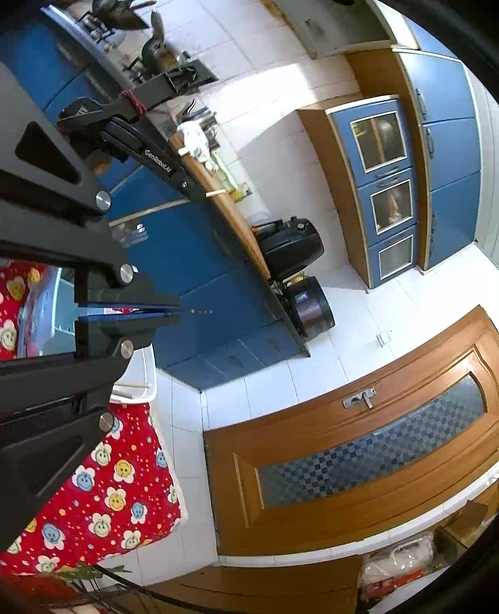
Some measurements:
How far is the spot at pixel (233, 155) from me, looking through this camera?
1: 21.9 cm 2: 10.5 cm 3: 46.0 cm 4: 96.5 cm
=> 4: 96.5 cm
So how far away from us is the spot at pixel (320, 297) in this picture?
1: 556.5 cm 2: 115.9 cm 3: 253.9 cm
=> 2: 115.9 cm
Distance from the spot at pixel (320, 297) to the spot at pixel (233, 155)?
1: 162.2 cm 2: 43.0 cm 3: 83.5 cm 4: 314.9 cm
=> 3: 83.5 cm
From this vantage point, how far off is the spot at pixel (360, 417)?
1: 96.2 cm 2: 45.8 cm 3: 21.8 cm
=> 1: 96.2 cm
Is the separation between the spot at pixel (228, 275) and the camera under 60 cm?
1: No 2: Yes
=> 1: No
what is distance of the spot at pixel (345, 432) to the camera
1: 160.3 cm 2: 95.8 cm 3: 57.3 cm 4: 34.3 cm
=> 2: 95.8 cm
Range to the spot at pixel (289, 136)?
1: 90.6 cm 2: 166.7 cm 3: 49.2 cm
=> 1: 90.6 cm
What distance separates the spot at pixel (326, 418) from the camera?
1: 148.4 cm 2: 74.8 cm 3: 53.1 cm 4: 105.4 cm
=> 4: 105.4 cm
